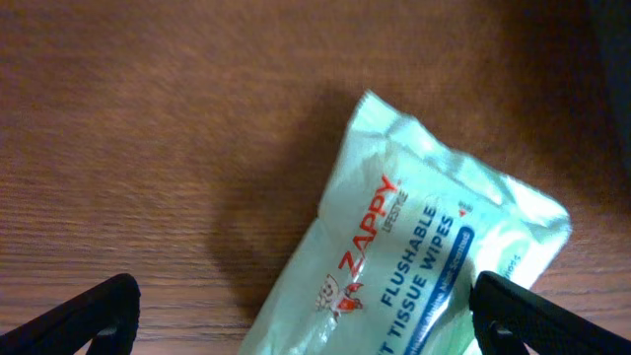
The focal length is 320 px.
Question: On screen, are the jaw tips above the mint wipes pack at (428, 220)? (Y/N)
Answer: N

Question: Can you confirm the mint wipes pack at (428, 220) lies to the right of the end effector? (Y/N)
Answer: Y

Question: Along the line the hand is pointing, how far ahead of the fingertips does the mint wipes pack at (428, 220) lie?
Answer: 1.4 cm

